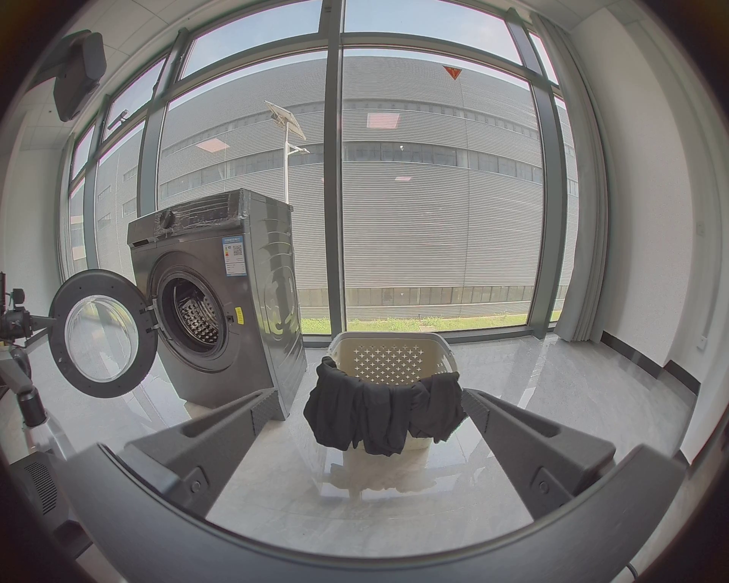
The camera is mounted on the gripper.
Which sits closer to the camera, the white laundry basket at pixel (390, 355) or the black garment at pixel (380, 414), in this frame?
black garment
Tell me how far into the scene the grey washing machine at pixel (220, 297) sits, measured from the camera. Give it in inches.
20.2
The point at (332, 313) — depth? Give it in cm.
107.5
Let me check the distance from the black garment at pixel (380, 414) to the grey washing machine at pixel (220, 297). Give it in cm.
56.2
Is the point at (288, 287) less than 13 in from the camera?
no
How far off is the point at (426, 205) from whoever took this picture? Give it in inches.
41.9
